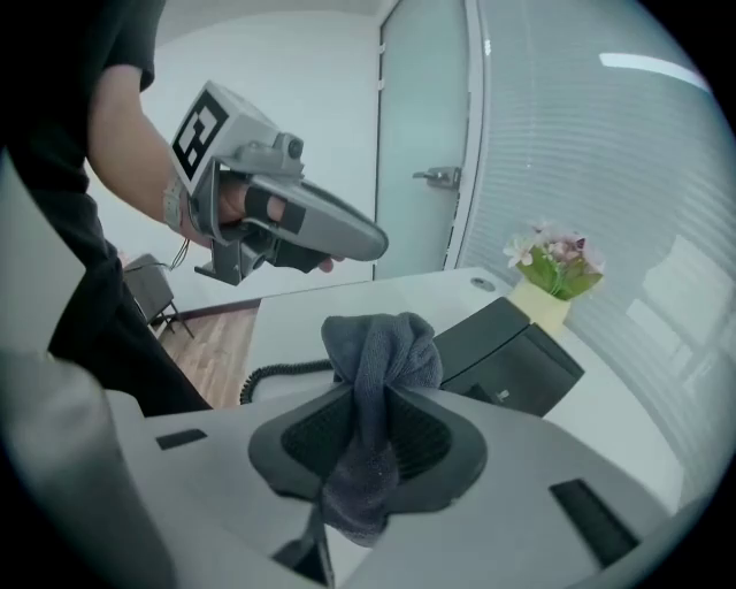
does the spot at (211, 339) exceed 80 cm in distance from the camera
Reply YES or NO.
YES

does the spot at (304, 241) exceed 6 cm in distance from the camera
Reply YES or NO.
YES

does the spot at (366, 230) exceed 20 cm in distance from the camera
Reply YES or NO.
NO

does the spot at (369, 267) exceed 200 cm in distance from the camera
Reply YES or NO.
NO

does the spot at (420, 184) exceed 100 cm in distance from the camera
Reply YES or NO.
NO

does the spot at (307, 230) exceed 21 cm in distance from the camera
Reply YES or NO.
NO

